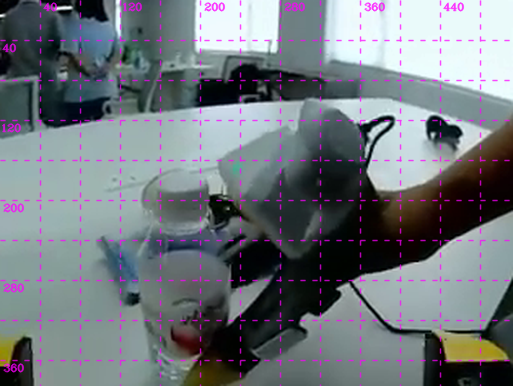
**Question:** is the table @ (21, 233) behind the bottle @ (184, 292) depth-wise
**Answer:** yep

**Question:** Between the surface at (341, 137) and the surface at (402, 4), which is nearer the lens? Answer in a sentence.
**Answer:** The surface at (341, 137) is closest.

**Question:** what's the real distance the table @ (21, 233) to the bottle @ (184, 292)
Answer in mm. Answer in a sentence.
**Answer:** The distance is about 382 mm.

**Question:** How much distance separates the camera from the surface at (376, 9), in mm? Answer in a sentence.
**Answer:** It's about 2488 mm away.

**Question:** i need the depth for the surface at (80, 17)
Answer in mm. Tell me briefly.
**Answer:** About 2070 mm.

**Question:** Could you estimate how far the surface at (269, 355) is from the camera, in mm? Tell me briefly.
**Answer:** 197 mm, roughly.

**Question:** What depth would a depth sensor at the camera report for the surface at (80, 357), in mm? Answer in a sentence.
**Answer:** It's 255 mm away.

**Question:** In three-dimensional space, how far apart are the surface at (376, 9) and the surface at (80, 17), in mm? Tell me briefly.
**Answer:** Estimated: 2360 mm.

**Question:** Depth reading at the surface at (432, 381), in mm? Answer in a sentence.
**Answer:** That's 86 mm.

